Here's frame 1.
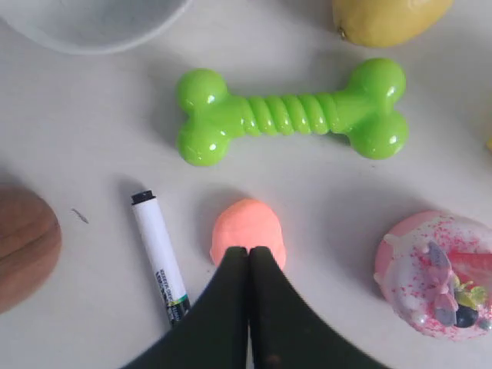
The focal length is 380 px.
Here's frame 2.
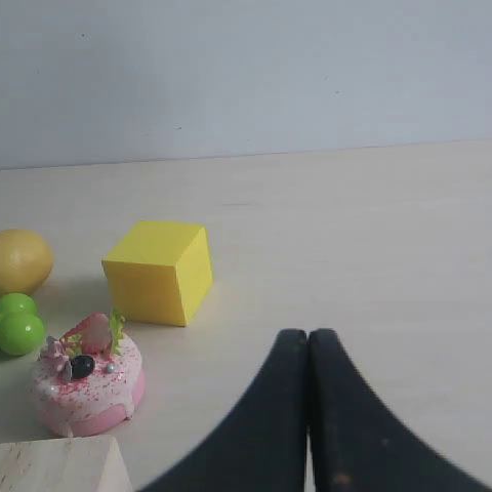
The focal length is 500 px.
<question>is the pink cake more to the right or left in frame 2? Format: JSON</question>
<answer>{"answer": "left"}</answer>
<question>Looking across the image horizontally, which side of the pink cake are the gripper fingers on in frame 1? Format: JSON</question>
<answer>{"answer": "left"}</answer>
